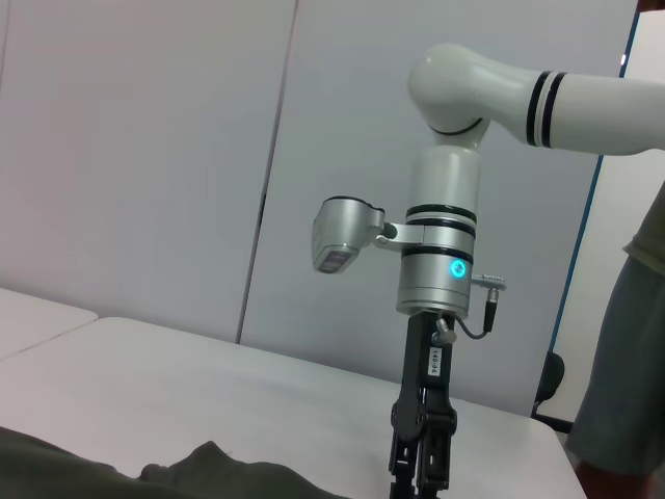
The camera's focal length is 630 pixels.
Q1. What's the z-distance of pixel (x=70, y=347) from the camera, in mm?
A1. 720 mm

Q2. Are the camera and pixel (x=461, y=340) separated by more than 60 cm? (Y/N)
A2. Y

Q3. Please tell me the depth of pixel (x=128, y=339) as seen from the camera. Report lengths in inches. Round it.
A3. 31 in

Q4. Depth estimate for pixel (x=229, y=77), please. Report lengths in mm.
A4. 809 mm

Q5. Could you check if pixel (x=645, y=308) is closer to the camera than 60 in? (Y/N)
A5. Y

